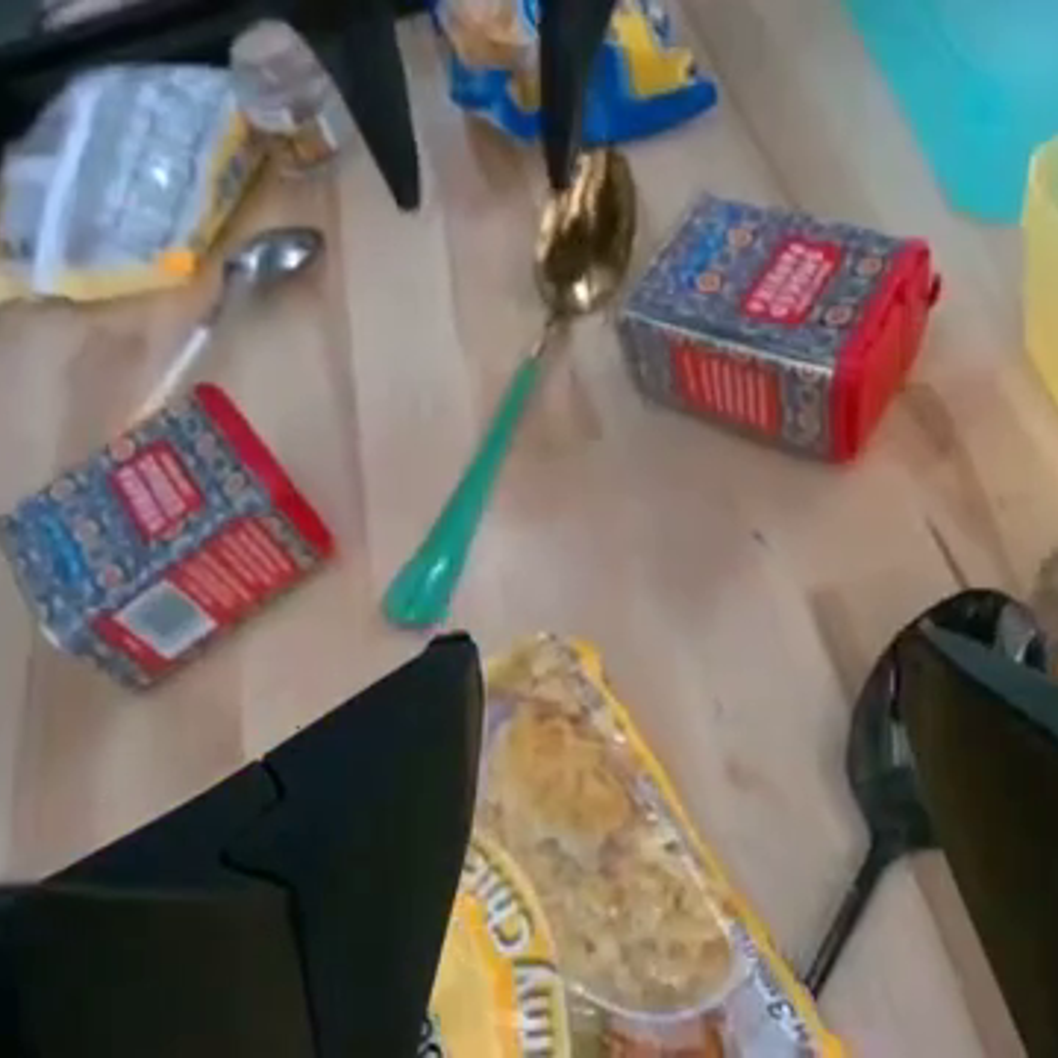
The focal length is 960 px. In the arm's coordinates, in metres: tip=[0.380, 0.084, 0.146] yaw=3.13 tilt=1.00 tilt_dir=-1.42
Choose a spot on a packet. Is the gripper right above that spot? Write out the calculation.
Packet: at (606, 959)
Where the gripper would land: (817, 957)
Gap right in the image ≈ -0.042 m
Gap up in the image ≈ -0.006 m
Image right, in the arm's axes = (cos(yaw), sin(yaw)) = (cos(3.13), sin(3.13)) = (-1.000, 0.012)
Image up, in the arm's axes = (-sin(yaw), cos(yaw)) = (-0.012, -1.000)
Move = gap right × image right + gap up × image up = -0.042 × (-1.000, 0.012) + (-0.006) × (-0.012, -1.000) = (0.042, 0.005) m
Goal = tip + move = (0.380, 0.084) + (0.042, 0.005) = (0.422, 0.089) m
Length of the move = √(0.042² + 0.005²) = 0.042 m
Lined up (within 0.02 m)? 0.042 ≥ 0.02, so no
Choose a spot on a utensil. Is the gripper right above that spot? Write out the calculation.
Utensil: at (586, 221)
Where the gripper would land: (817, 957)
Gap right in the image ≈ -0.055 m
Gap up in the image ≈ 0.252 m
Image right, in the arm's axes = (cos(yaw), sin(yaw)) = (cos(3.13), sin(3.13)) = (-1.000, 0.012)
Image up, in the arm's axes = (-sin(yaw), cos(yaw)) = (-0.012, -1.000)
Move = gap right × image right + gap up × image up = -0.055 × (-1.000, 0.012) + 0.252 × (-0.012, -1.000) = (0.052, -0.253) m
Goal = tip + move = (0.380, 0.084) + (0.052, -0.253) = (0.432, -0.169) m
Length of the move = √(0.052² + (-0.253)²) = 0.258 m
Lined up (within 0.02 m)? 0.258 ≥ 0.02, so no
